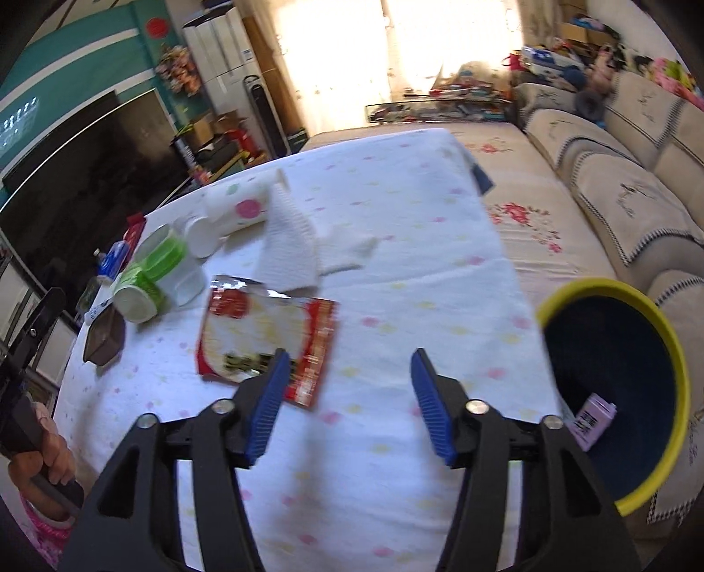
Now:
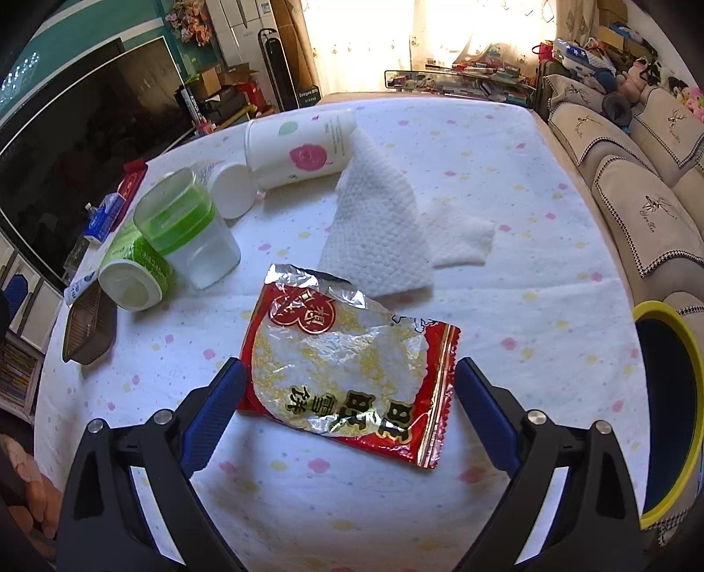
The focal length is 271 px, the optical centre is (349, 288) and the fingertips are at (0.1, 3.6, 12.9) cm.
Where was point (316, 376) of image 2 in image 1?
[239, 345]
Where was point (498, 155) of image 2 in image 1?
[402, 178]
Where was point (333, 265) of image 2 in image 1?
[254, 277]
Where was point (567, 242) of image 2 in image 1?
[449, 237]
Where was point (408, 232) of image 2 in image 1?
[299, 250]
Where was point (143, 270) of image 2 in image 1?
[142, 293]
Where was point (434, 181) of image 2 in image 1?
[341, 211]
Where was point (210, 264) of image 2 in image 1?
[188, 289]
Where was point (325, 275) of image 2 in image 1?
[246, 279]
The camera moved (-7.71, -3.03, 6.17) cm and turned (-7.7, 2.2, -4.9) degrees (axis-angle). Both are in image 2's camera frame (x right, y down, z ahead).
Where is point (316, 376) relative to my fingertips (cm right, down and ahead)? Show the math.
In image 1: (239, 345)
Lens distortion: too large to triangulate
Estimated depth ≈ 11.6 cm
Right of the camera ≈ -1.5 cm
Down from the camera ≈ 3.9 cm
Offset = (right, down, depth) - fingertips = (-1.5, 3.9, 11.6) - (0.1, 3.6, 12.9) = (-1.6, 0.3, -1.3) cm
Between the fingers? yes
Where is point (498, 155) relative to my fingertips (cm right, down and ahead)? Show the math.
In image 1: (402, 178)
Lens distortion: too large to triangulate
Estimated depth ≈ 19.8 cm
Right of the camera ≈ 13.6 cm
Down from the camera ≈ -12.1 cm
Offset = (right, down, depth) - fingertips = (13.6, -12.1, 19.8) - (0.1, 3.6, 12.9) = (13.5, -15.7, 6.9) cm
Between the fingers? no
